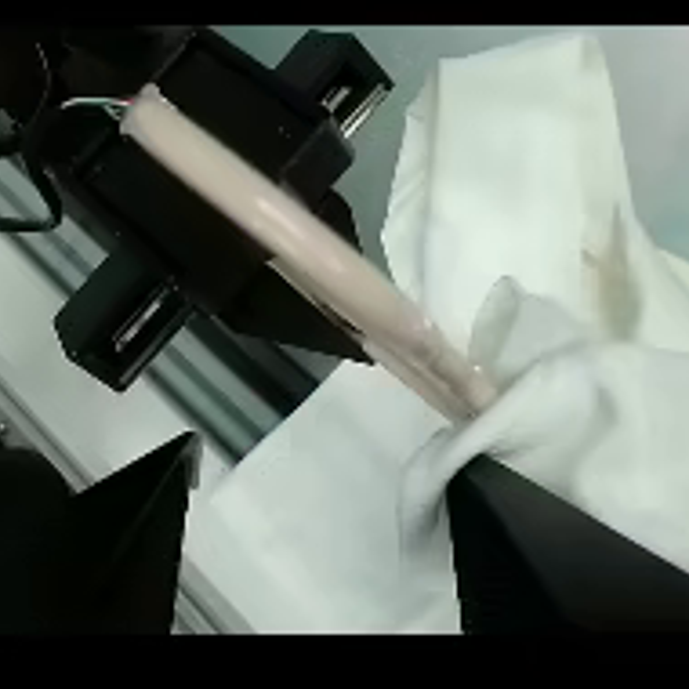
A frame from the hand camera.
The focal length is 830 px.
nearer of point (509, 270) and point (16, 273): Point (509, 270)
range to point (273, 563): 491 millimetres
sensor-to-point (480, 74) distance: 422 millimetres
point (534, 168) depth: 423 millimetres
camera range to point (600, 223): 420 millimetres
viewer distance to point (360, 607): 468 millimetres
